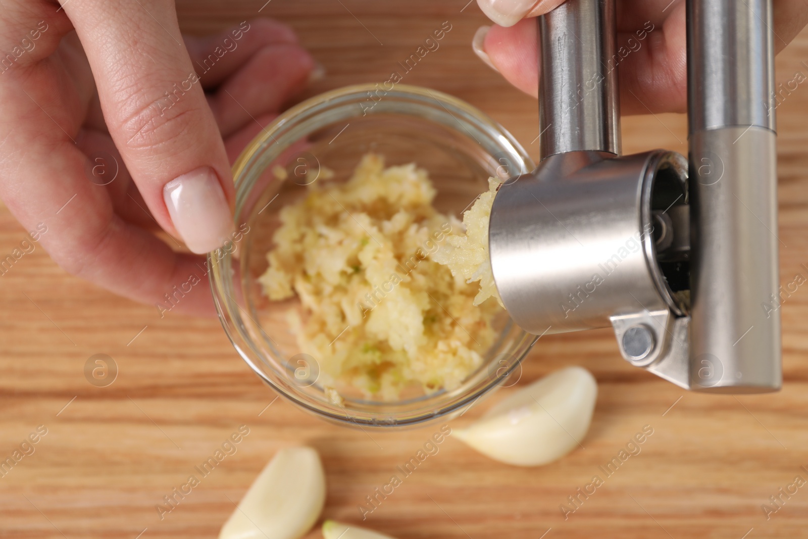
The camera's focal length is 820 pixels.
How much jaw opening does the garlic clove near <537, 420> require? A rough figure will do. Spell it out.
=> nineteen millimetres
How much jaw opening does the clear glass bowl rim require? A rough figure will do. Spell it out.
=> seventy-eight millimetres
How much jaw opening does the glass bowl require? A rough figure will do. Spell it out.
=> eighty-two millimetres
